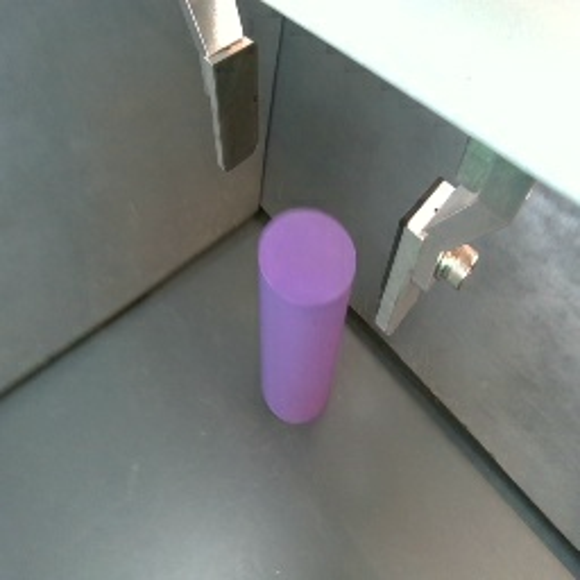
Which lies at a shorter distance from the camera: the surface at (390, 232) or the surface at (225, 234)?
a) the surface at (390, 232) b) the surface at (225, 234)
a) the surface at (390, 232)
How far does the surface at (23, 155) lie from the point of view of this shot?
a) 92.9 cm b) 47.0 cm c) 23.8 cm
c) 23.8 cm
What distance separates the surface at (422, 513) from the camera?
a) 77.0 cm b) 21.7 cm c) 11.5 cm d) 40.9 cm
b) 21.7 cm
